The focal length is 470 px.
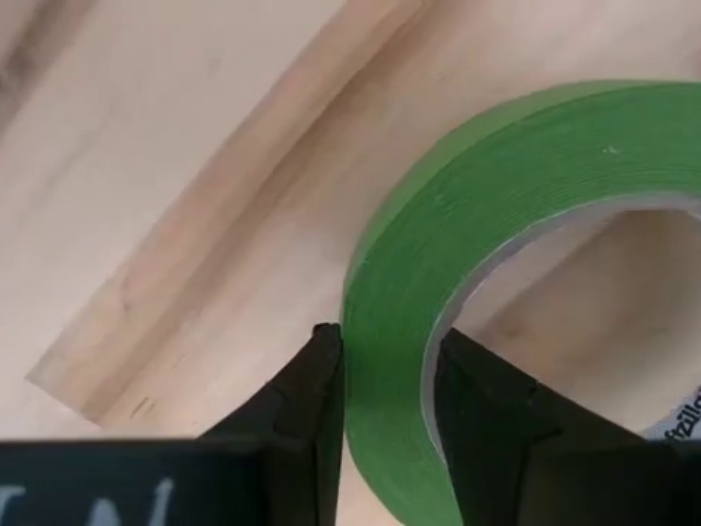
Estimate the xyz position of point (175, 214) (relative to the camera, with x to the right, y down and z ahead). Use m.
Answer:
(-0.050, -0.014, 0.136)

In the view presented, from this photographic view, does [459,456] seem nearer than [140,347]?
Yes

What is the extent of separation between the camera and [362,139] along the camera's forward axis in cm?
12.8

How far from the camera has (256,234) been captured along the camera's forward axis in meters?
0.138

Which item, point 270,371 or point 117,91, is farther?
point 270,371

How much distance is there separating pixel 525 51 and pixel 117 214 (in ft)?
0.392

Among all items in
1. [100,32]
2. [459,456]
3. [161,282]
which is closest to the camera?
[459,456]

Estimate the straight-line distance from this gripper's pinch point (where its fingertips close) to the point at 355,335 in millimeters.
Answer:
17

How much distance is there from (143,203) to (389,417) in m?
0.091

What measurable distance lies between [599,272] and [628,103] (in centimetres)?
7.6

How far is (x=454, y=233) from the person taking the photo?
88 mm

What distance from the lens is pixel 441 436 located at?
0.311 ft

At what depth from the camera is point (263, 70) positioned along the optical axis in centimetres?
12.1

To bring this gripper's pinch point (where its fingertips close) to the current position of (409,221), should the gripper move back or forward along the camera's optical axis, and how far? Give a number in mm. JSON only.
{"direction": "back", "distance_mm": 21}

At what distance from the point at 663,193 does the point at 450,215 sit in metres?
0.038

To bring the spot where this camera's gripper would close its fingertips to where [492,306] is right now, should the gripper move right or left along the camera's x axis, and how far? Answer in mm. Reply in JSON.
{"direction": "right", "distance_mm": 35}

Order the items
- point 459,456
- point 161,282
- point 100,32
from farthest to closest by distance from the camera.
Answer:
point 161,282 > point 100,32 > point 459,456

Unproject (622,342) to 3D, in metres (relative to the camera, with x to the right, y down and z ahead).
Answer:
(0.089, 0.026, 0.154)

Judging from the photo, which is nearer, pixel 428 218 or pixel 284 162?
pixel 428 218

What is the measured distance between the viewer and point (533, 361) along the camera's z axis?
156mm

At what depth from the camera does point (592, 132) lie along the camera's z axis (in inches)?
3.22

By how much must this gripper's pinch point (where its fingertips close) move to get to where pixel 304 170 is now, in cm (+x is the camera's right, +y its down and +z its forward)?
(-2.2, -4.6, 2.2)

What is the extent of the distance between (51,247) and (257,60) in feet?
0.272

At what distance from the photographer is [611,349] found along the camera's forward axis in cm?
15.5

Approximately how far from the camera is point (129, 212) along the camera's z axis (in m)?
0.136

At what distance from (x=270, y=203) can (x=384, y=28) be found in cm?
5.5

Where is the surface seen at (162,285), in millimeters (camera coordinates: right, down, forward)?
(-58, 7, 145)
